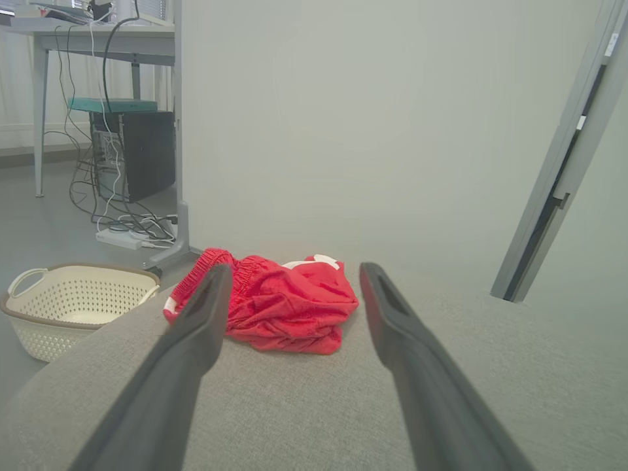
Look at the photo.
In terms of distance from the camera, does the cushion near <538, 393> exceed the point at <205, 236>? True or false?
False
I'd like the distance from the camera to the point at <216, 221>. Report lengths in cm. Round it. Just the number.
104
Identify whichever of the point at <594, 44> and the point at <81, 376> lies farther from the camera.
point at <594, 44>
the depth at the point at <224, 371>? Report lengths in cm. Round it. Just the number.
26
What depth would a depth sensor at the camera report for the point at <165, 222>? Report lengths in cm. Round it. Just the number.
161
